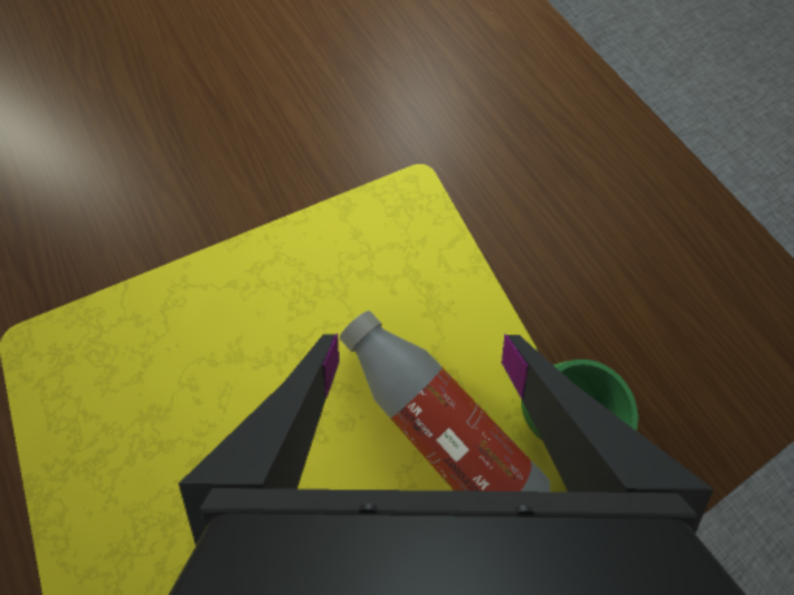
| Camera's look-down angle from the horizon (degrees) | 75 |
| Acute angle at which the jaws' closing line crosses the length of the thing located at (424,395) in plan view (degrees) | 46 |
